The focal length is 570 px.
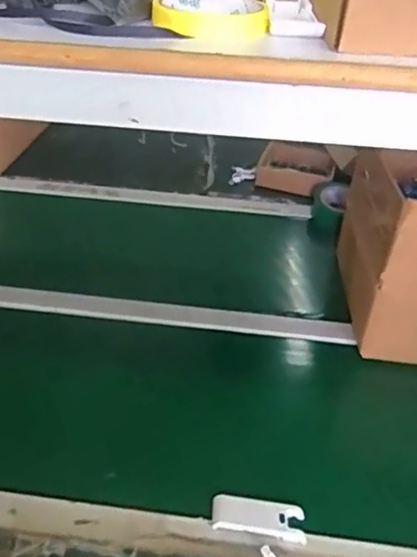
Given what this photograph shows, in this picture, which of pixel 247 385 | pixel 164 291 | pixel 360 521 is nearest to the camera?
pixel 360 521

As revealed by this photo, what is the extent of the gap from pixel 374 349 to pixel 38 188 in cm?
74.5

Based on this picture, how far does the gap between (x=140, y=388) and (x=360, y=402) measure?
326mm

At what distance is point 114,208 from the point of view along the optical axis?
115.7 cm

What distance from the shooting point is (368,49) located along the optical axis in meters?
0.379

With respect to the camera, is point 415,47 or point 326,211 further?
point 326,211

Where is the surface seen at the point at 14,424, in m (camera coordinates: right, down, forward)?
(-0.275, 0.204, 0.823)

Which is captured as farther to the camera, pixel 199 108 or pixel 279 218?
pixel 279 218

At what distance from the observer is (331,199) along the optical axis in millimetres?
1178

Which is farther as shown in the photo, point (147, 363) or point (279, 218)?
point (279, 218)

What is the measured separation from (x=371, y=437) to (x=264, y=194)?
569mm

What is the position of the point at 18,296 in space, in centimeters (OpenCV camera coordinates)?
(-31.7, 3.0, 94.1)

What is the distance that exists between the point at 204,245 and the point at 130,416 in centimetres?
41.3

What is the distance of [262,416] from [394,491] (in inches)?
7.50

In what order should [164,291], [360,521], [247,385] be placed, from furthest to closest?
[164,291]
[247,385]
[360,521]

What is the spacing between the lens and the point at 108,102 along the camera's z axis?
378mm

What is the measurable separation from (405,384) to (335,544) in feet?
0.974

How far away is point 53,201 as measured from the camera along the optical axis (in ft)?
3.807

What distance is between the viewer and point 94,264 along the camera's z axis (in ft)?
3.417

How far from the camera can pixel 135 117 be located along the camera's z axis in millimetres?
384

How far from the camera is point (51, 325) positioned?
0.912 m

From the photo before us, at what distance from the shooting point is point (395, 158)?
0.980 m

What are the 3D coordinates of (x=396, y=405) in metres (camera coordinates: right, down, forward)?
(0.272, 0.180, 0.897)
